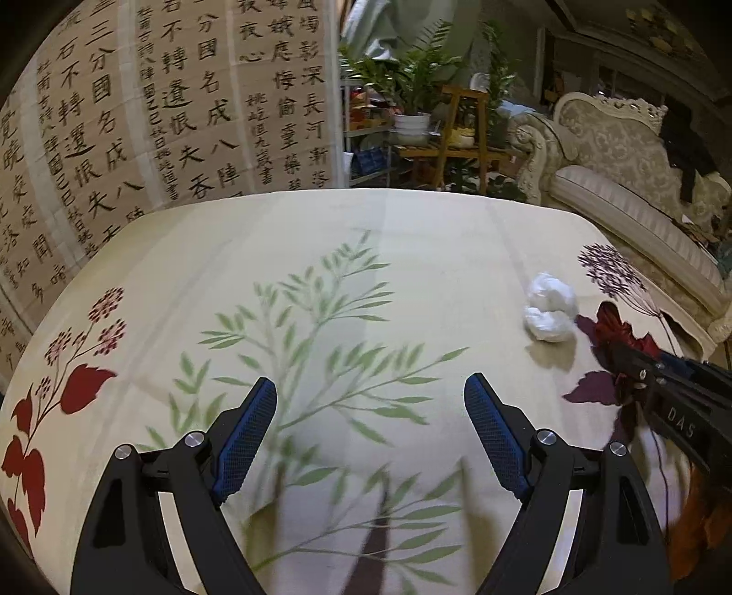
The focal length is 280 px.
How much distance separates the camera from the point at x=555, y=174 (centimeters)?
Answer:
112.3 centimeters
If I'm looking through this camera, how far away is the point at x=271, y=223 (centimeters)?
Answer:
28.6 centimeters
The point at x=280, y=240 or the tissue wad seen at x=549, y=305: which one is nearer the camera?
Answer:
the tissue wad seen at x=549, y=305
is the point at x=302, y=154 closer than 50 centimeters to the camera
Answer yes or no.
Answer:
no
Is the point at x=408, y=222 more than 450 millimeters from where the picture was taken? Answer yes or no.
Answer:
no
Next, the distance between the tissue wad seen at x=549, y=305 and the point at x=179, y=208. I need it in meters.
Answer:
0.491 meters
